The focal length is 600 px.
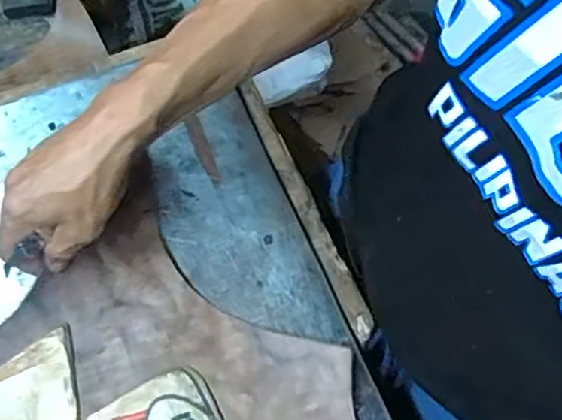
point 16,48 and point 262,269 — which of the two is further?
point 16,48

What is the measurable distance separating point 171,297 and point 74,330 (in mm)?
76

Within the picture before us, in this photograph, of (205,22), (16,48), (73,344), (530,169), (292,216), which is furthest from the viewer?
(16,48)

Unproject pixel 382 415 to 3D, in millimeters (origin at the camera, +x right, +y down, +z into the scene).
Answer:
(68, 141, 429)

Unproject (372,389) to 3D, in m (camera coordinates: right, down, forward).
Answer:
(0.062, 0.125, 0.435)

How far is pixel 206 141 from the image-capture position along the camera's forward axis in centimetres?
50.0

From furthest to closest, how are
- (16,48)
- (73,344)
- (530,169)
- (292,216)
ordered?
(16,48)
(292,216)
(73,344)
(530,169)

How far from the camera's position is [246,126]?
1.684ft

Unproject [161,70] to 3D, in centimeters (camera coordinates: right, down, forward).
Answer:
(-7.6, -8.8, 36.7)

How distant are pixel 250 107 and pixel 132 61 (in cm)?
11.3

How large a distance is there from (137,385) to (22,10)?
1.304 ft

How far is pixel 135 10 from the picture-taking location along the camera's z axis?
1.246 meters

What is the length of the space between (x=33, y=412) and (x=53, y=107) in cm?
25.2

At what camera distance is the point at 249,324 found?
1.460 feet

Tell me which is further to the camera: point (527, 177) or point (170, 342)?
point (170, 342)

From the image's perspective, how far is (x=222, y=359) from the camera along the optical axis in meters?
0.432

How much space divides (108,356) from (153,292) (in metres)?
0.056

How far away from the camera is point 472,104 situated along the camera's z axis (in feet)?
0.922

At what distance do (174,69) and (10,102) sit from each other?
8.69 inches

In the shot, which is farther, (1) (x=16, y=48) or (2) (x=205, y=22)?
(1) (x=16, y=48)

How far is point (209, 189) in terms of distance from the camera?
484 millimetres

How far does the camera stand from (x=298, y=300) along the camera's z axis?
45.4 centimetres

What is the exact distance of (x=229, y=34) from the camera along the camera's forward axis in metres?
0.372
